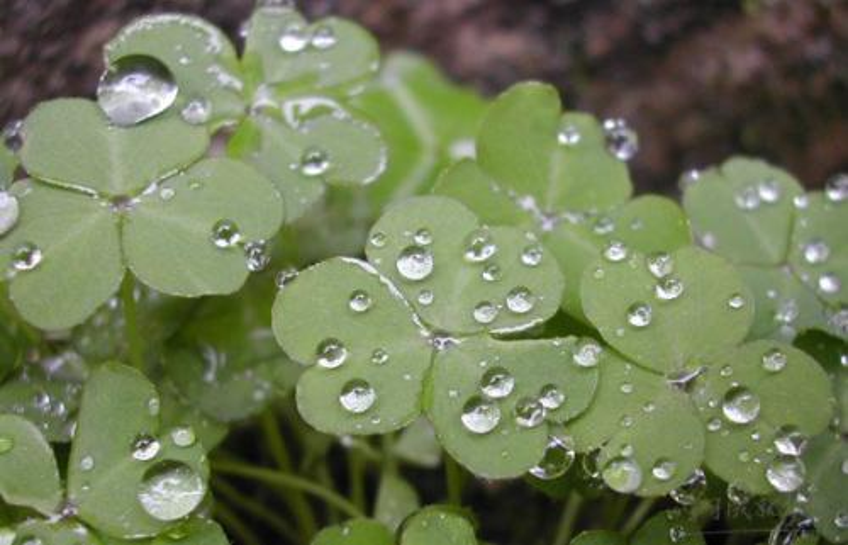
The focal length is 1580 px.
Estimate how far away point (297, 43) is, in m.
0.10
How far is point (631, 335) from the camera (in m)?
0.09
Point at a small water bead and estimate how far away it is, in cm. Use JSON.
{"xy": [136, 90], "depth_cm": 9.1}
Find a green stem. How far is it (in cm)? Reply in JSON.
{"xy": [289, 484], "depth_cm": 9.8}
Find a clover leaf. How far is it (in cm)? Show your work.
Pixel: (692, 381)
Endpoints: (597, 265), (784, 489)
Apparent size = sqrt((784 - 597)^2 + (489 - 265)^2) = 292 px
True size: about 1.6 cm
Distance from the camera = focal length * true size / apparent size = 1580 * 1.6 / 292 = 8.7 cm
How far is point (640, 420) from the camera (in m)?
0.08
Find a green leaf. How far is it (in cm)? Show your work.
Pixel: (465, 267)
Endpoints: (372, 230), (558, 306)
Apparent size = sqrt((558 - 372)^2 + (306 - 230)^2) = 201 px
True size: about 1.1 cm
Distance from the camera = focal length * true size / apparent size = 1580 * 1.1 / 201 = 8.6 cm
